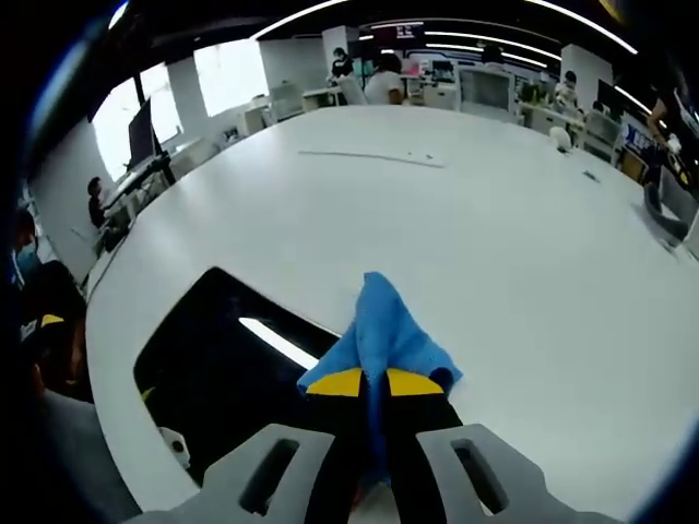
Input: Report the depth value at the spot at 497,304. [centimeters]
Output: approximately 15.3 centimeters
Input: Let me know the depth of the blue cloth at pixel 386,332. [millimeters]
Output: approximately 115 millimeters
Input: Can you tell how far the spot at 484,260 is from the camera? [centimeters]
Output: approximately 18.4 centimeters
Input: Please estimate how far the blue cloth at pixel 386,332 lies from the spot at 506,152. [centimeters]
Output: approximately 47.0 centimeters
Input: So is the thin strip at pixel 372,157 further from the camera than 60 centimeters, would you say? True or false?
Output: false
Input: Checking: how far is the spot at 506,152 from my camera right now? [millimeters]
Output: approximately 368 millimeters
